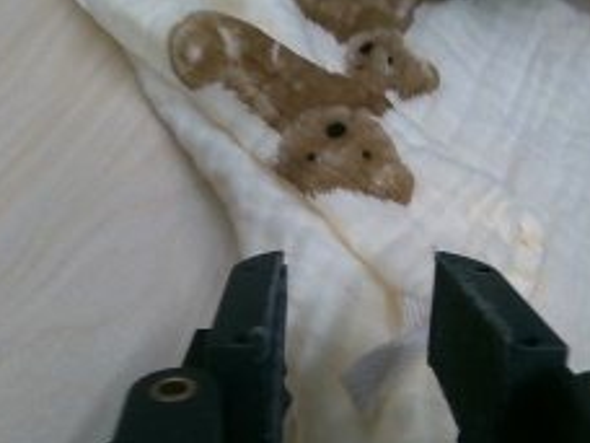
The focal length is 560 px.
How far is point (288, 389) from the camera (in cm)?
11.2
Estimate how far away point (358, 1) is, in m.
0.199
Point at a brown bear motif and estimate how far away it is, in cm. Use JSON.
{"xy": [340, 154], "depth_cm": 13.9}
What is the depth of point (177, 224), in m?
0.153
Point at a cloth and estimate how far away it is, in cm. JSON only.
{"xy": [404, 125], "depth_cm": 16.3}
